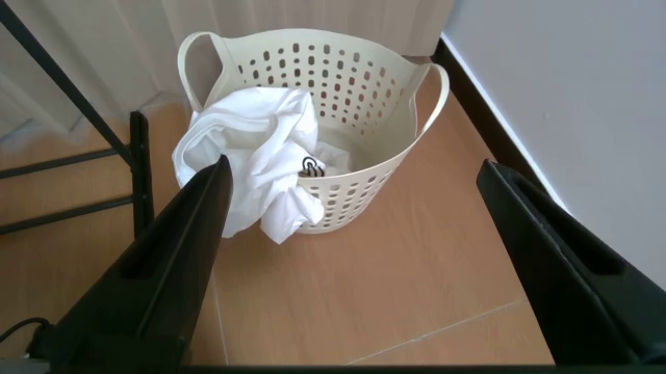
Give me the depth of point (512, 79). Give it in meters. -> Roughly 0.870 m from the viewpoint.
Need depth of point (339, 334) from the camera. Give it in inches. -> Approximately 28.1 in.
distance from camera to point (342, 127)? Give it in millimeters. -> Around 903 mm.
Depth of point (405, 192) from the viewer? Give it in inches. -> Roughly 35.2 in from the viewpoint.
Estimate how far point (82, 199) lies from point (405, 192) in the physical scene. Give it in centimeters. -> About 82.5 cm, straight-line.
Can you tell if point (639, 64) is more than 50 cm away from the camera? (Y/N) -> Y
